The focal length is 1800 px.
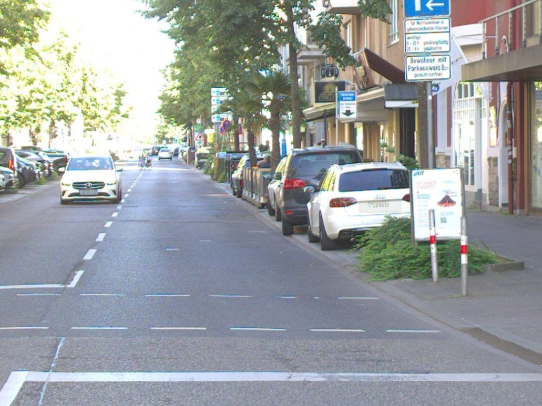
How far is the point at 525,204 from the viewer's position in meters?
38.1

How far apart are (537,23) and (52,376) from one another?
26432mm

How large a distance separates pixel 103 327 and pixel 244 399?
16.7 ft

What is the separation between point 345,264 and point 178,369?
14074mm

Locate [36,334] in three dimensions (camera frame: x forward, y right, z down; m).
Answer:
(16.01, -2.08, 1.16)

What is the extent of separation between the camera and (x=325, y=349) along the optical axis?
14971 millimetres

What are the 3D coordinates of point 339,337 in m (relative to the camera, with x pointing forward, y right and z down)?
(16.12, 0.61, 1.20)

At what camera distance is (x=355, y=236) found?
29.1 meters

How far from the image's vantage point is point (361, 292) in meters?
21.5

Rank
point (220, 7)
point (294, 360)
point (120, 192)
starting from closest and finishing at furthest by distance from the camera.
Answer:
point (294, 360) → point (220, 7) → point (120, 192)

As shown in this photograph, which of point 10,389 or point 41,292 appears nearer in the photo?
point 10,389

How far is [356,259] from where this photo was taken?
27939 mm

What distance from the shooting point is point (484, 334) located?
16.0m

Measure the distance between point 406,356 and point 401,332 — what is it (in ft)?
7.62

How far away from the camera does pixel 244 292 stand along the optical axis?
2114cm

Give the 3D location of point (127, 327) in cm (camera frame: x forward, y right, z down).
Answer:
(1658, -132, 114)

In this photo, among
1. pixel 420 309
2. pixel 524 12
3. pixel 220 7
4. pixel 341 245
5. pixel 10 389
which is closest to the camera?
pixel 10 389

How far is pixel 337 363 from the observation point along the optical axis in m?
13.9

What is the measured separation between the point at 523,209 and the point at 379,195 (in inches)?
387

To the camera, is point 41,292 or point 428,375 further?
point 41,292

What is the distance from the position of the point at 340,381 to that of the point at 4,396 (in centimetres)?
243

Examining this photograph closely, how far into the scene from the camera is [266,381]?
498 inches

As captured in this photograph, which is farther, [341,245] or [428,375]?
[341,245]
